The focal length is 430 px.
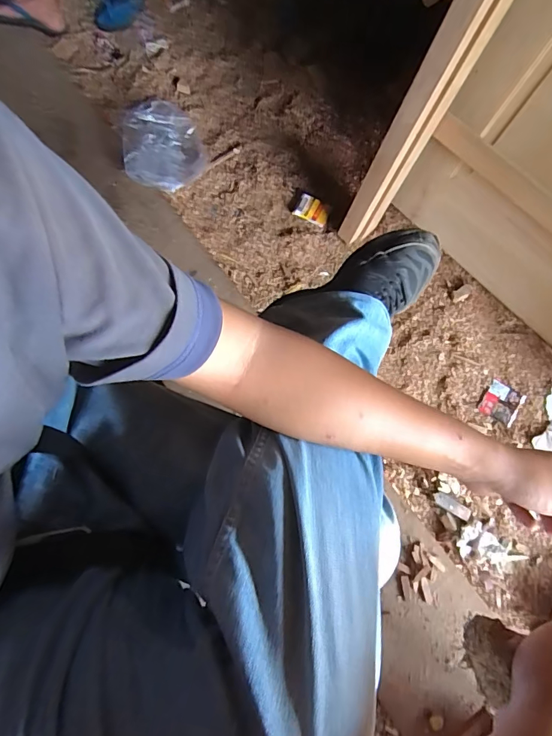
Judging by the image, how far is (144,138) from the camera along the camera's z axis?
1.112m

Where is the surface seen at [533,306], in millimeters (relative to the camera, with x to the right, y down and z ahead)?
(631, -150, 1055)

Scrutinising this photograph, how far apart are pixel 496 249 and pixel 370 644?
0.987 metres

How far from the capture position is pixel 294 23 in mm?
1386

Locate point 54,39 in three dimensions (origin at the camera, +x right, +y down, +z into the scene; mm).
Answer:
(-660, -978, 1282)

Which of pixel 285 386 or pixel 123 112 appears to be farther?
pixel 123 112

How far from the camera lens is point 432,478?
3.093ft

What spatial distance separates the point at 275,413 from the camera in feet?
1.188

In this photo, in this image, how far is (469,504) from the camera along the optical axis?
937 millimetres

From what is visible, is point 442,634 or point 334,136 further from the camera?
point 334,136

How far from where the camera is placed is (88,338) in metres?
0.304

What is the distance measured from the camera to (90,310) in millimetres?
284

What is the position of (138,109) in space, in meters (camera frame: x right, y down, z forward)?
(-0.364, -0.686, 1.142)

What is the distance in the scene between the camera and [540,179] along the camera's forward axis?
0.847 metres

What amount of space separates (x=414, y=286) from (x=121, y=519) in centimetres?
44.6

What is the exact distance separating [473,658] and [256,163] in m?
1.190

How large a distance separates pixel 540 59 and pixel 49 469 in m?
0.963

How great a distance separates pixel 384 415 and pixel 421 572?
2.106 feet

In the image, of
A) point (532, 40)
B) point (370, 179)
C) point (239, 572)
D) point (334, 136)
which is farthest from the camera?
point (334, 136)

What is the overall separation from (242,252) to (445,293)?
524mm

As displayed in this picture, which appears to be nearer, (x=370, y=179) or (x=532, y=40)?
(x=532, y=40)

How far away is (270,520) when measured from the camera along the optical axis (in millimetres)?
311

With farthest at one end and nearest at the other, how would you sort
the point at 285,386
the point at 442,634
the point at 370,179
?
the point at 370,179, the point at 442,634, the point at 285,386
